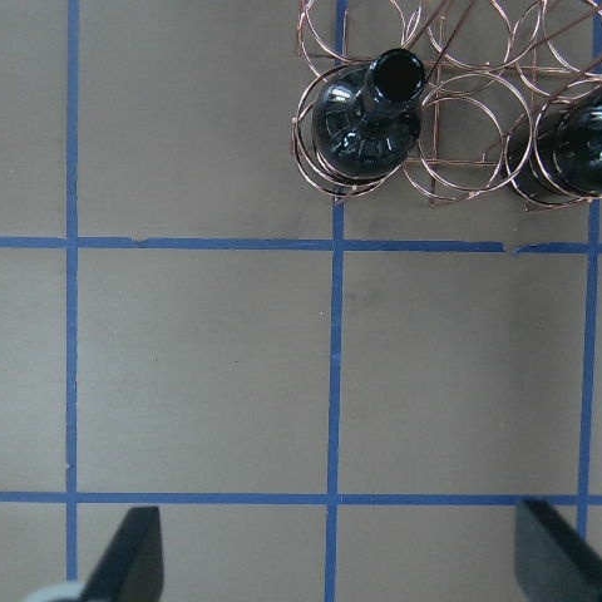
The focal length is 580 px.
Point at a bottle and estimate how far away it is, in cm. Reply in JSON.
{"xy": [368, 112], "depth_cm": 31.9}
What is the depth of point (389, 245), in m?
0.54
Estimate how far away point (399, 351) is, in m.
0.54
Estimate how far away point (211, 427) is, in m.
0.54
